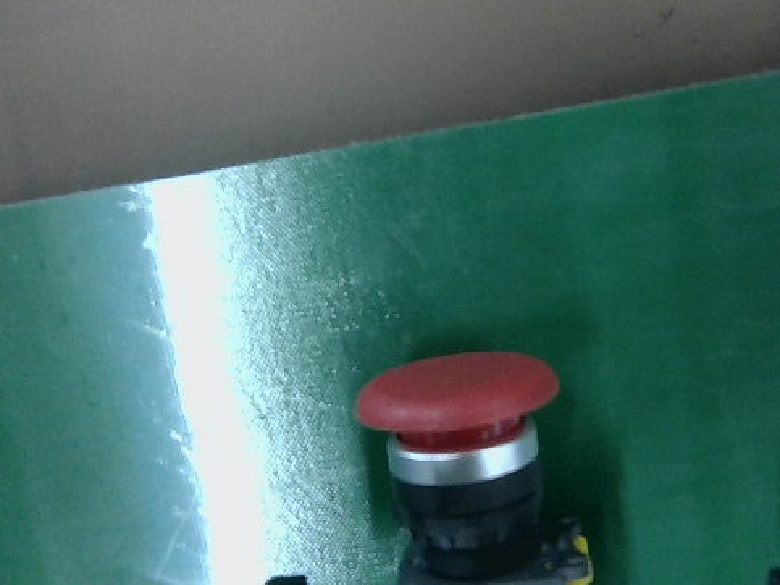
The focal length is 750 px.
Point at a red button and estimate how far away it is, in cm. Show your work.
Location: (469, 399)
Endpoints: (355, 405), (552, 396)
Apparent size = √((552 − 355)² + (405 − 396)²) = 197 px
Real size ≈ 4.0 cm
Depth = focal length × real size ÷ apparent size = 750 × 4.0 ÷ 197 = 15.2 cm
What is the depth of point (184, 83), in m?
0.230
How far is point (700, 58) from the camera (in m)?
0.223
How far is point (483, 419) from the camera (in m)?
0.143
